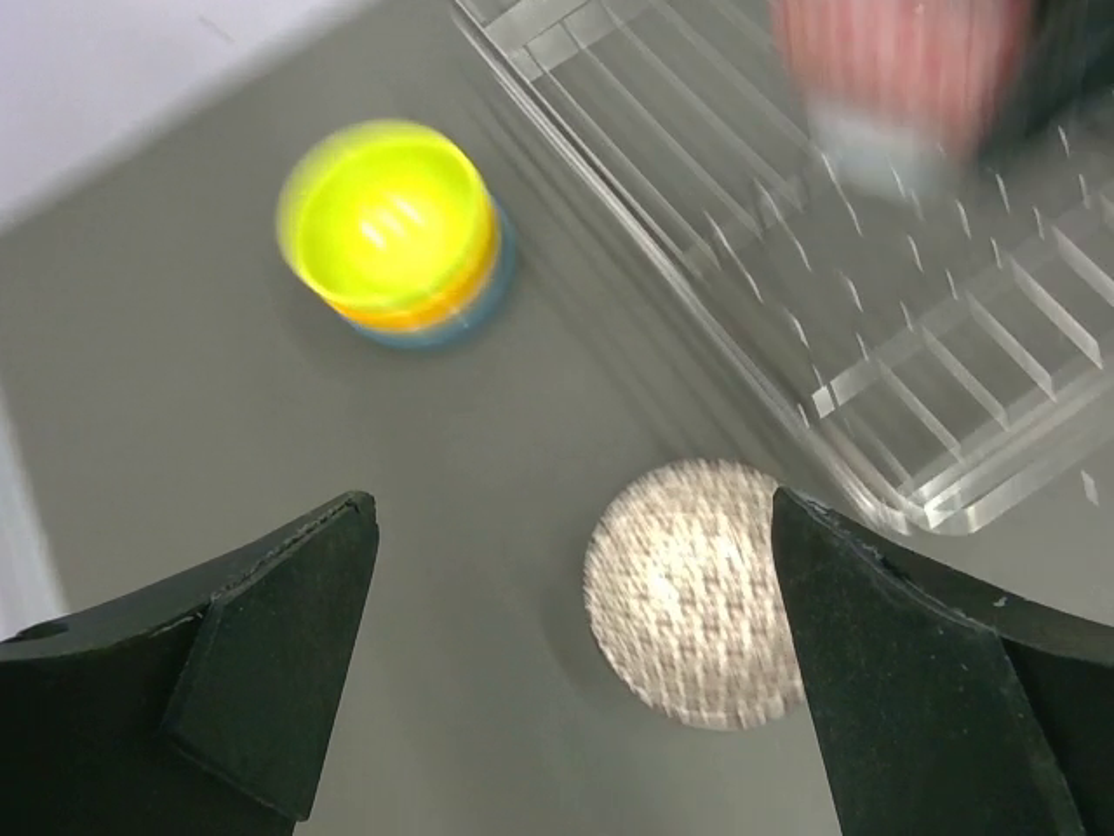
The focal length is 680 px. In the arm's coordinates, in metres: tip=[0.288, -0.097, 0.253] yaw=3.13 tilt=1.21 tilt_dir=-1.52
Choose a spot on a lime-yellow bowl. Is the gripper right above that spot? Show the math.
Lime-yellow bowl: at (385, 208)
Where the gripper would land: (647, 590)
Gap right in the picture ~ -0.142 m
Gap up in the picture ~ 0.216 m
Picture right, in the arm's axes = (cos(yaw), sin(yaw)) = (cos(3.13), sin(3.13)) = (-1.000, 0.012)
Picture up, in the arm's axes = (-sin(yaw), cos(yaw)) = (-0.012, -1.000)
Move = gap right * picture right + gap up * picture up = -0.142 * (-1.000, 0.012) + 0.216 * (-0.012, -1.000) = (0.139, -0.218) m
Target = tip + move = (0.288, -0.097) + (0.139, -0.218) = (0.427, -0.315) m
Distance to move = sqrt(0.139**2 + (-0.218)**2) = 0.259 m
Lined up (within 0.02 m)? 0.259 >= 0.02, so no
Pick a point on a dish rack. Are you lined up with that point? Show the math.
Dish rack: at (926, 340)
Where the gripper would land: (647, 590)
Gap right in the picture ~ 0.162 m
Gap up in the picture ~ 0.136 m
Picture right, in the arm's axes = (cos(yaw), sin(yaw)) = (cos(3.13), sin(3.13)) = (-1.000, 0.012)
Picture up, in the arm's axes = (-sin(yaw), cos(yaw)) = (-0.012, -1.000)
Move = gap right * picture right + gap up * picture up = 0.162 * (-1.000, 0.012) + 0.136 * (-0.012, -1.000) = (-0.164, -0.134) m
Target = tip + move = (0.288, -0.097) + (-0.164, -0.134) = (0.124, -0.231) m
Distance to move = sqrt((-0.164)**2 + (-0.134)**2) = 0.212 m
Lined up (within 0.02 m)? 0.212 >= 0.02, so no
